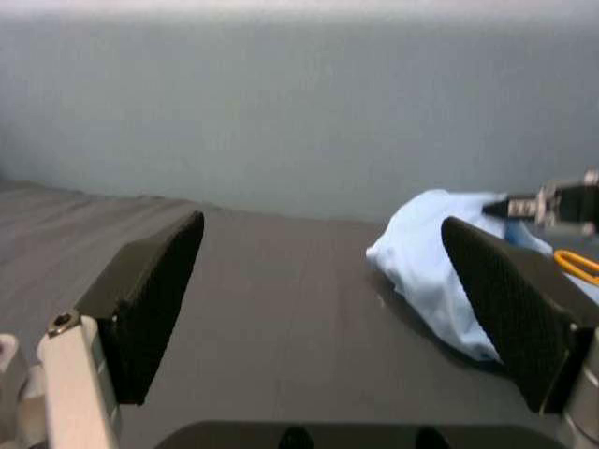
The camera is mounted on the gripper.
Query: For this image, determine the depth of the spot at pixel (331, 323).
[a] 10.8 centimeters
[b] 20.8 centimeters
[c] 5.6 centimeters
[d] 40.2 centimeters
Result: d
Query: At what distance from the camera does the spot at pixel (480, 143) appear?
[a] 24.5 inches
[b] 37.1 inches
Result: a
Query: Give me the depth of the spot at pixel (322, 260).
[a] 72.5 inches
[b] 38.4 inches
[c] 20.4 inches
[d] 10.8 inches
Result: c
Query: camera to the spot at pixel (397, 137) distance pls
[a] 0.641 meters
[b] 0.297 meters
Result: a
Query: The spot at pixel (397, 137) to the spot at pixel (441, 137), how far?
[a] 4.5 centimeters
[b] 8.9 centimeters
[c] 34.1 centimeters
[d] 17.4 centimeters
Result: b
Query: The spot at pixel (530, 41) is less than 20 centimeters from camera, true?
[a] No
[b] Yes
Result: a
